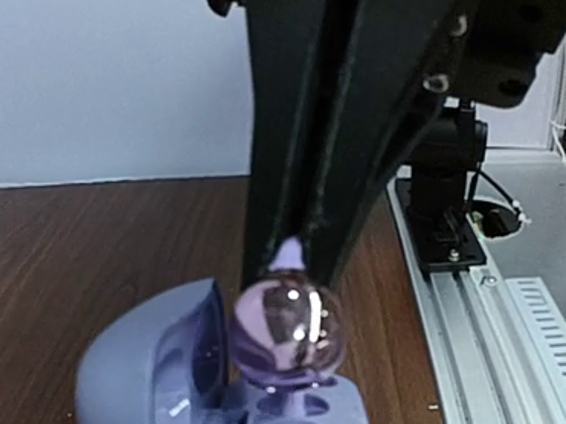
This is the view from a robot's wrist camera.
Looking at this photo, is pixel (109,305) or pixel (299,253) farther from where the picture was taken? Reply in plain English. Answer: Pixel (109,305) is the more distant one.
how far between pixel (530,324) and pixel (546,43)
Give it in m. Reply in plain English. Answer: Around 0.35m.
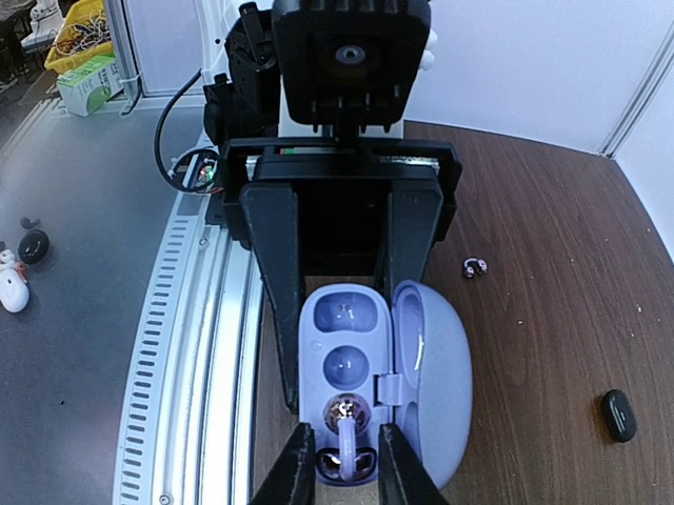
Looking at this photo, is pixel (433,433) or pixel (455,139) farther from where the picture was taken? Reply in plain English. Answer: Pixel (455,139) is the more distant one.
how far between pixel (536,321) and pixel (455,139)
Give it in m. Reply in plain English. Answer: Around 0.33m.
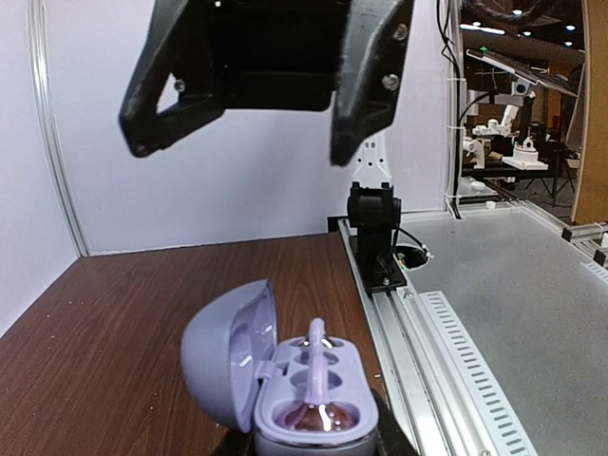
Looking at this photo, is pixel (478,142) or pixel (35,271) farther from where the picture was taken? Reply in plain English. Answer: Pixel (478,142) is the more distant one.
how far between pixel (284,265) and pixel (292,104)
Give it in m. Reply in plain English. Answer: Around 0.48m.
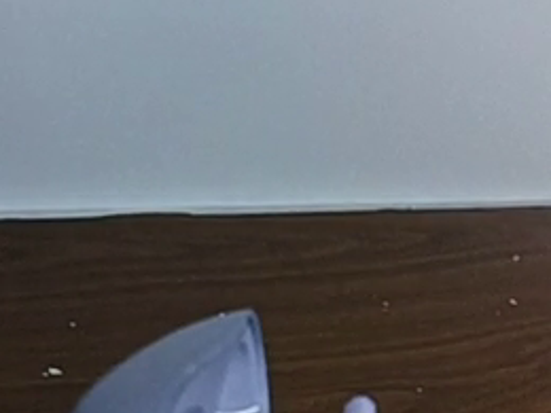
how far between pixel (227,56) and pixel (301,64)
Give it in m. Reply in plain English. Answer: Around 0.07m.
